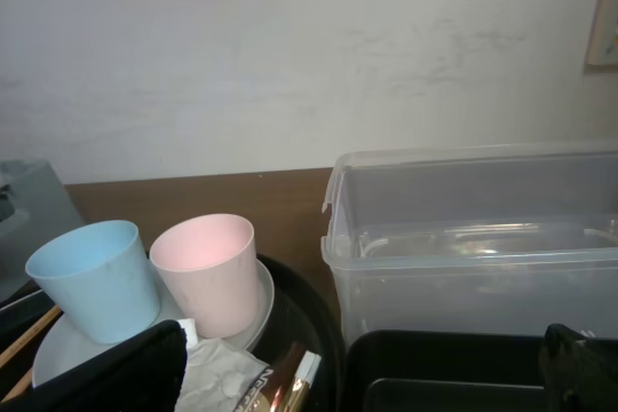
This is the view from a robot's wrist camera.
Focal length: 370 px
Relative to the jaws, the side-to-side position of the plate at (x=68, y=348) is 24 cm to the left.
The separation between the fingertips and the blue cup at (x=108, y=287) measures 26 cm.
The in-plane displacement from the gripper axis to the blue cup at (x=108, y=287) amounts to 19 cm to the left and 10 cm down.
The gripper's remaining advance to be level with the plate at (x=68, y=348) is 15 cm.
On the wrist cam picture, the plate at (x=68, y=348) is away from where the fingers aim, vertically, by 16 cm down.
